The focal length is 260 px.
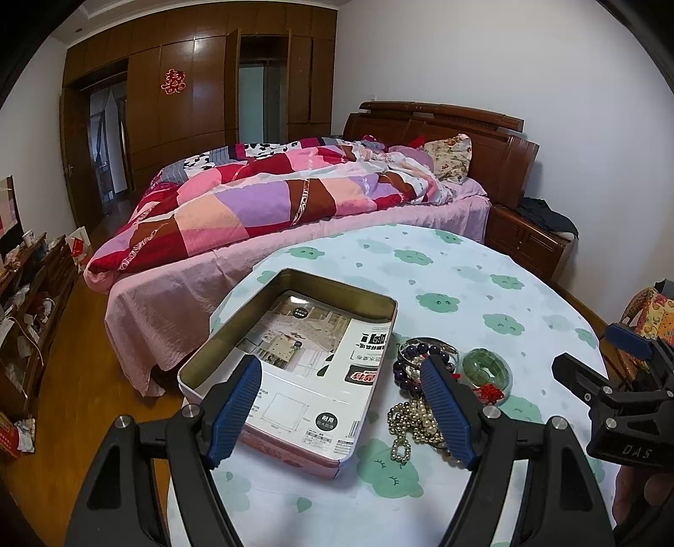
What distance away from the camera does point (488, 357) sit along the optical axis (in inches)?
9.99

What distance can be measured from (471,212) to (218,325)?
4.429 feet

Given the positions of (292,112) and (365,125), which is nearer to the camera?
(365,125)

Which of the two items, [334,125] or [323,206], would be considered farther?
[334,125]

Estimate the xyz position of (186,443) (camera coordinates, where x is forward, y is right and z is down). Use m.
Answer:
(0.055, -0.044, 0.044)

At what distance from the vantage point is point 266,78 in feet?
8.680

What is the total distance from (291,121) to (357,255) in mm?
3016

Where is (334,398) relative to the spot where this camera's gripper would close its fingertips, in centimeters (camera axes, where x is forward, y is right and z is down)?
(9.1, -0.4, 6.4)

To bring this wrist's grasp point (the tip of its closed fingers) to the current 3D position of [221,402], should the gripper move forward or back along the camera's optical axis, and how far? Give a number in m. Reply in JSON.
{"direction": "back", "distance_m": 0.054}

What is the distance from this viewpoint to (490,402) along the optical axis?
0.654ft

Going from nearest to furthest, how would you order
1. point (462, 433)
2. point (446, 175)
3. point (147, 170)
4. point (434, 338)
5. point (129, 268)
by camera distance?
point (462, 433) < point (434, 338) < point (129, 268) < point (446, 175) < point (147, 170)

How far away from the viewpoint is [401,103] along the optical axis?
1.807 m

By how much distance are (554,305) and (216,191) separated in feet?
3.245

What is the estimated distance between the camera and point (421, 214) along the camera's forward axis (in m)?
1.078

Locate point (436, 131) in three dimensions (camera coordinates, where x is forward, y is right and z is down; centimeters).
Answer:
(156.0, 71.6, -117.9)

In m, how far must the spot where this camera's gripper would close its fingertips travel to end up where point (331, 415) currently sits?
0.107

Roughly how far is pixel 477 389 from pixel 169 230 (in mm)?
841

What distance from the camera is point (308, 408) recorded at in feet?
0.690

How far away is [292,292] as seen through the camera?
330 millimetres

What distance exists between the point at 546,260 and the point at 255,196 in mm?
1416

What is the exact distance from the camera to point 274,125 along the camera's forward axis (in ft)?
9.309

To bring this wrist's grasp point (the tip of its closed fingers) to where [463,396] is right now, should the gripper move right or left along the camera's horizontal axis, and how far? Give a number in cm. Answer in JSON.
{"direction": "right", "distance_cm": 4.3}

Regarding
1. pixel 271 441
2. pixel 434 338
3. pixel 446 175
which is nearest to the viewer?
pixel 271 441

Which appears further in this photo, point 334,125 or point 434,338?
point 334,125

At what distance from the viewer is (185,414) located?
0.067 meters

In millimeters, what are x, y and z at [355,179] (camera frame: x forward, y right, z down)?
(1041, 66, -477)

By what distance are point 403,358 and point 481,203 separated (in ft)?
4.573
